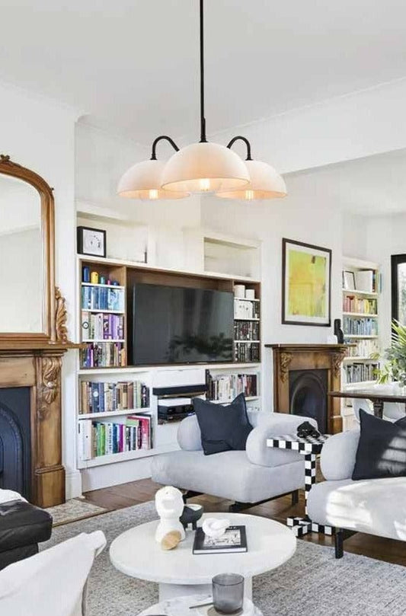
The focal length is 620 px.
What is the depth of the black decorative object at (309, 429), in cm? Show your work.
Endpoints: (297, 433), (320, 434)
Actual size ≈ 14.7 cm
Size in the image = √((320 - 297)² + (434 - 433)²) = 23 px
Distance = focal length × actual size / size in the image = 620 × 14.7 / 23 = 396.3 cm
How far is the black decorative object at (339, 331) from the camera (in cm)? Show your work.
Endpoints: (335, 318), (341, 344)
Actual size ≈ 32.2 cm
Size in the image = √((341 - 335)² + (344 - 318)²) = 27 px
Distance = focal length × actual size / size in the image = 620 × 32.2 / 27 = 739.4 cm
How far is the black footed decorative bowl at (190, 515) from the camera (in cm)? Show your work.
Endpoints: (192, 503), (192, 529)
Actual size ≈ 11.5 cm
Size in the image = 529 - 503 = 26 px
Distance = focal length × actual size / size in the image = 620 × 11.5 / 26 = 274.2 cm
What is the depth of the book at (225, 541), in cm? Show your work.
Endpoints: (193, 541), (247, 539)
Actual size ≈ 22.2 cm
Size in the image = √((247 - 193)² + (541 - 539)²) = 54 px
Distance = focal length × actual size / size in the image = 620 × 22.2 / 54 = 254.9 cm
